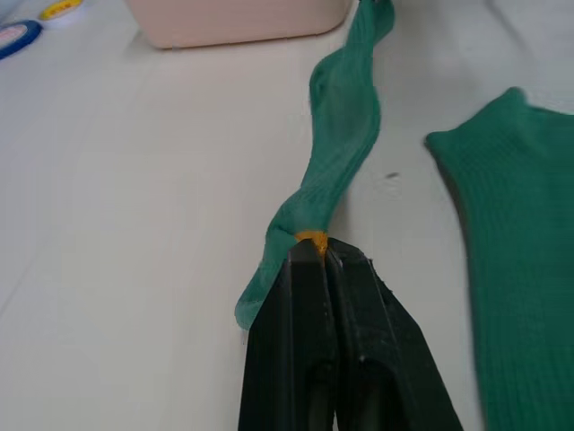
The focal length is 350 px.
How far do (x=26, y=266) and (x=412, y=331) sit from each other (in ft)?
0.85

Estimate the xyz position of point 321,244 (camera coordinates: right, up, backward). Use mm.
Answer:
(8, -7, -89)

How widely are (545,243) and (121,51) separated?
0.43 m

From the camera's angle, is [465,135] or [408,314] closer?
[408,314]

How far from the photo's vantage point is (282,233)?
11.9 cm

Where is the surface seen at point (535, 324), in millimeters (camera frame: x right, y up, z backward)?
(99, -44, -141)

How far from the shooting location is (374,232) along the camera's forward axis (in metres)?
0.19

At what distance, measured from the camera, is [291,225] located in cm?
11.6

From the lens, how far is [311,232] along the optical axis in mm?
106

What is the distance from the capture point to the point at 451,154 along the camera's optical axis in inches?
7.79

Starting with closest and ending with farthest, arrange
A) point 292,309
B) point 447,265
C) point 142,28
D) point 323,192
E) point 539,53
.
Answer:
point 292,309
point 323,192
point 447,265
point 539,53
point 142,28

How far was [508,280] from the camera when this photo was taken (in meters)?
0.15

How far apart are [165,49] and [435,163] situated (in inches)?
12.32

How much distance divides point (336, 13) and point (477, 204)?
0.734 feet

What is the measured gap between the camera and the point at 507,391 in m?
0.13

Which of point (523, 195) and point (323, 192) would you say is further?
point (523, 195)

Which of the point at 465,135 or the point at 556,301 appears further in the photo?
the point at 465,135

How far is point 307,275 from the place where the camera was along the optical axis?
0.07m

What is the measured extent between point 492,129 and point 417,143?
0.133ft

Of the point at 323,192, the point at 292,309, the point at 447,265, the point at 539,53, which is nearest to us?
the point at 292,309

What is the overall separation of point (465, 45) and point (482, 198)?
6.13 inches

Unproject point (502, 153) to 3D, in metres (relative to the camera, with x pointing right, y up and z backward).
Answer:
(0.114, 0.033, -0.187)

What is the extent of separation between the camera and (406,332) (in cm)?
6.3
